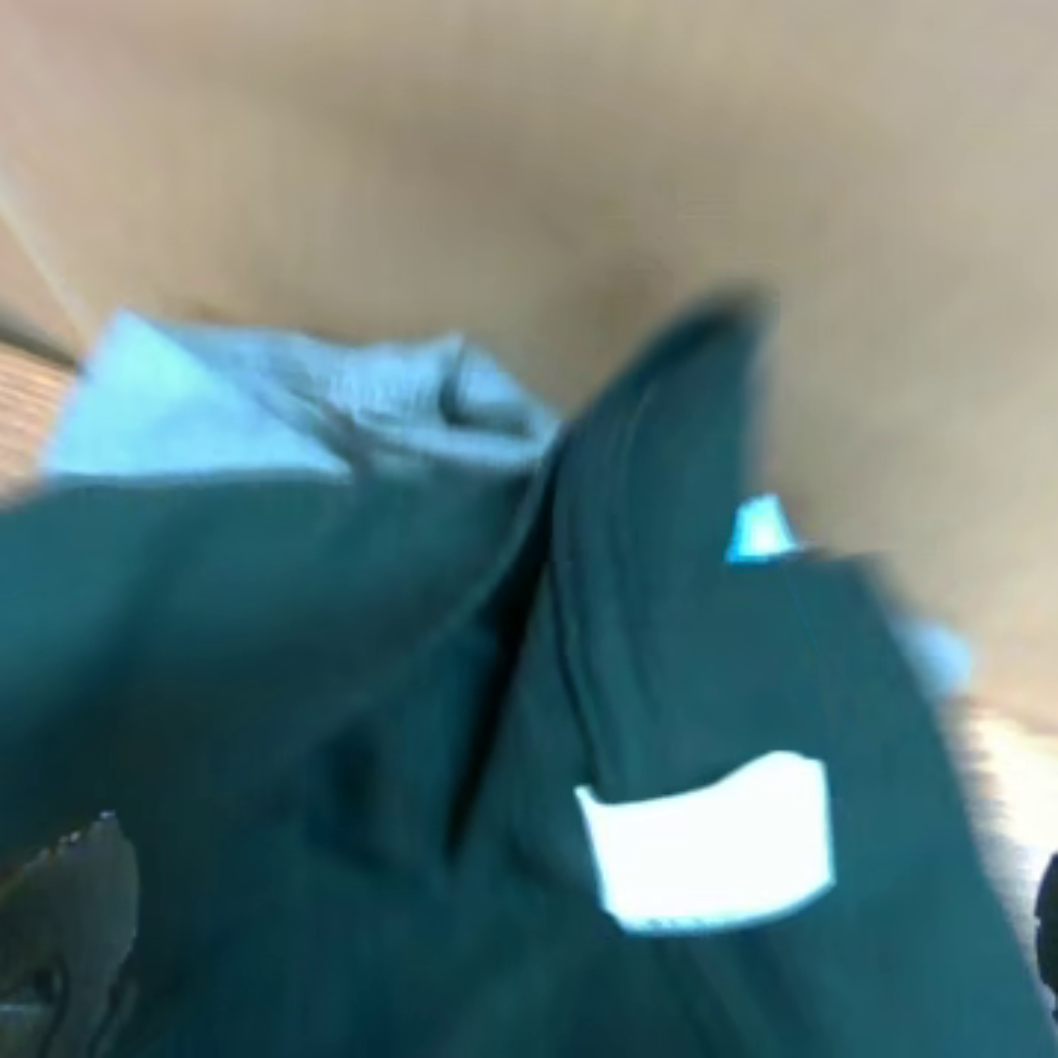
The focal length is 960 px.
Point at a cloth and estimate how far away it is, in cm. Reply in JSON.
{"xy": [199, 403], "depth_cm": 24.3}
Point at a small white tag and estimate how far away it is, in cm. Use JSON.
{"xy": [713, 855], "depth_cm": 15.7}
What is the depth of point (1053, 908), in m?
0.09
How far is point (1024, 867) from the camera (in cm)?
33.7
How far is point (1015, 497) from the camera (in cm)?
24.8
